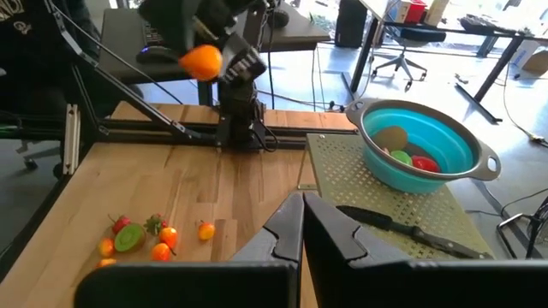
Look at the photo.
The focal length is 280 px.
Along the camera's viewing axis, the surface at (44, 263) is 45.2 cm out.
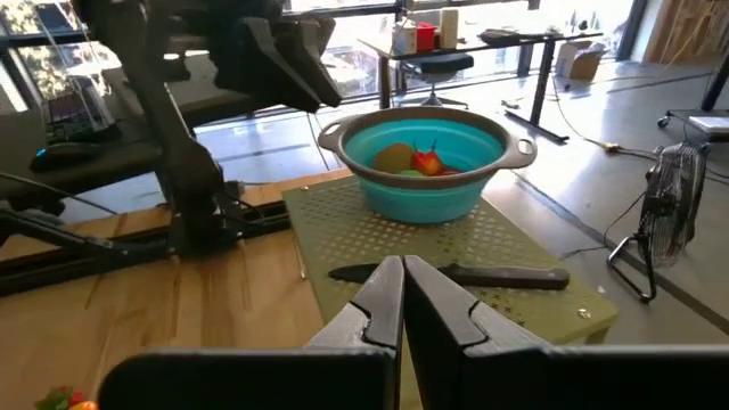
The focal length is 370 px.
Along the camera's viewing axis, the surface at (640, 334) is 142.2 cm out.
